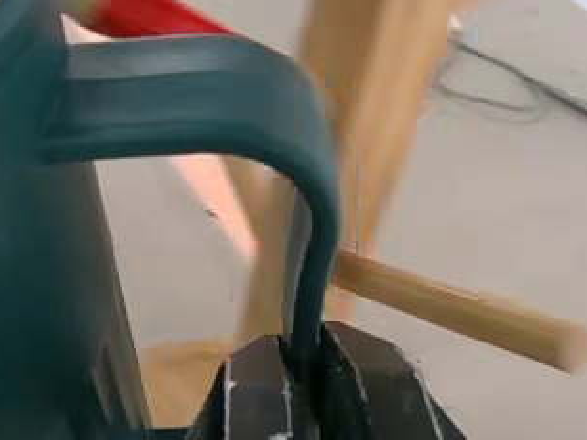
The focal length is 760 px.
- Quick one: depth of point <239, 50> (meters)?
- roughly 0.081 meters
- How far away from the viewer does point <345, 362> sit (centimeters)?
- roughly 8.2 centimeters
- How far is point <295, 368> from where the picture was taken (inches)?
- roughly 3.6 inches
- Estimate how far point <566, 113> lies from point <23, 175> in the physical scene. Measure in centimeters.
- roughly 48.1 centimeters
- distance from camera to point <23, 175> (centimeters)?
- roughly 6.7 centimeters
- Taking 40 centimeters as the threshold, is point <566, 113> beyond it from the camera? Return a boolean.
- true
